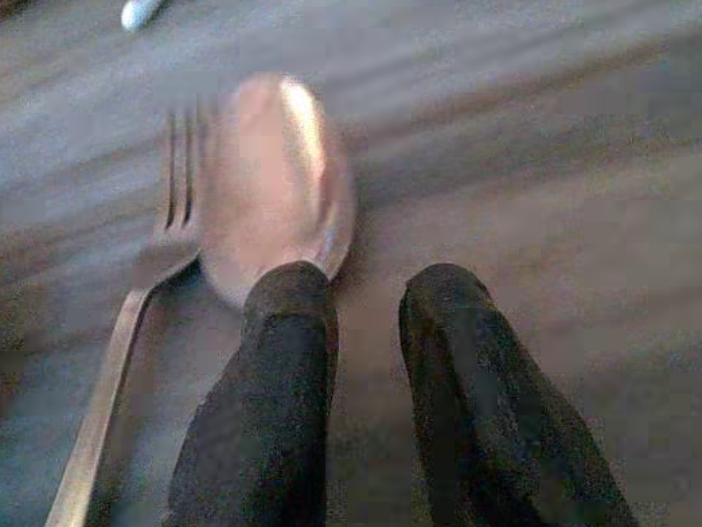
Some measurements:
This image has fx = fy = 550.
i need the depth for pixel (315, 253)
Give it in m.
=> 0.124m
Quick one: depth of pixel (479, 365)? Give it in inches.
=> 2.8in
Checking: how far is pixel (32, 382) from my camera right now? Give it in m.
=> 0.131m
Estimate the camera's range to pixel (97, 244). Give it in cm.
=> 15.9cm
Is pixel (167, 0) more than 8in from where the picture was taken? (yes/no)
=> yes
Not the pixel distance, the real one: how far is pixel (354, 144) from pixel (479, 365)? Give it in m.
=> 0.095m
